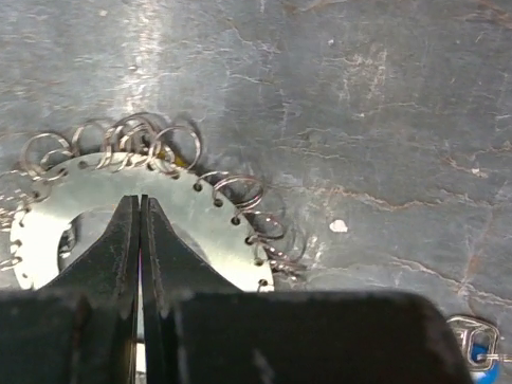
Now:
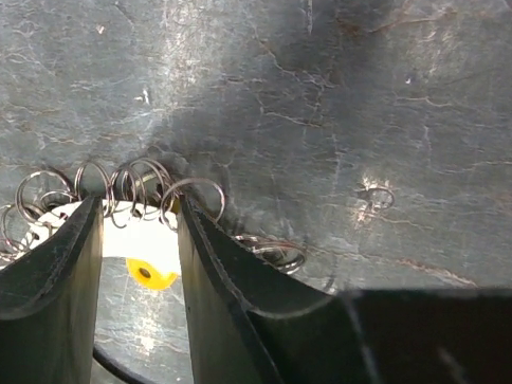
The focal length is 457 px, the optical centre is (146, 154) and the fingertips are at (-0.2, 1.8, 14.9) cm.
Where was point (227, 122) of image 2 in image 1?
[202, 84]
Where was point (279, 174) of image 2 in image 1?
[242, 124]
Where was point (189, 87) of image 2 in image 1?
[173, 57]
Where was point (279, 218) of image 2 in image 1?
[242, 162]
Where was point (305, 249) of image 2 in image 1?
[263, 186]
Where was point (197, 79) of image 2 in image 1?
[178, 50]
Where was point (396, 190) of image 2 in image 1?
[327, 131]
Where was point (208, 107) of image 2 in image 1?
[187, 72]
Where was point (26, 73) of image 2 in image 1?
[37, 51]
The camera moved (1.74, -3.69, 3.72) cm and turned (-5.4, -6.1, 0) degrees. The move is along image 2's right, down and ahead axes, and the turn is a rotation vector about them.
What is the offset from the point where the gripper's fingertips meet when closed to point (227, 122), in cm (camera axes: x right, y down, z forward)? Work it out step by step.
Same point in image 1: (202, 84)
Lens distortion: small
Without the rotation = (202, 84) rotated by (5.4, 6.1, 0) degrees = (254, 37)
Shift in y = 37 - 122 = -85 px
Pixels from centre = 37 - 154 = -117 px
Depth = (focal length * move down - pixels from centre * move ahead) / shift = (457 * (-3.69) - (-117) * 3.72) / (-85) = (-1686.33 - (-435.24)) / (-85) = -1251.09 / (-85) = 14.7 cm
Right of the camera = (x - centre x) * depth / focal length = (227 - 146) * 14.7 / 457 = 2.6 cm
Down from the camera = (y - centre y) * depth / focal length = (122 - 154) * 14.7 / 457 = -1.0 cm
Offset = (right, down, depth) - fingertips = (2.6, -1.0, 14.7) - (-0.2, 1.8, 14.9) = (2.8, -2.8, -0.2) cm
Between the fingers? no
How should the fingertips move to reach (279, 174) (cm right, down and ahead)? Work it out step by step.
Same point in image 1: (242, 124)
Lens distortion: small
Without the rotation = (242, 124) rotated by (5.4, 6.1, 0) degrees = (296, 79)
Shift in y = 79 - 174 = -95 px
Pixels from centre = 79 - 154 = -75 px
Depth = (focal length * move down - pixels from centre * move ahead) / shift = (457 * (-3.69) - (-75) * 3.72) / (-95) = (-1686.33 - (-279)) / (-95) = -1407.33 / (-95) = 14.8 cm
Right of the camera = (x - centre x) * depth / focal length = (279 - 146) * 14.8 / 457 = 4.3 cm
Down from the camera = (y - centre y) * depth / focal length = (174 - 154) * 14.8 / 457 = 0.6 cm
Offset = (right, down, depth) - fingertips = (4.3, 0.6, 14.8) - (-0.2, 1.8, 14.9) = (4.5, -1.2, -0.1) cm
Between the fingers? maybe
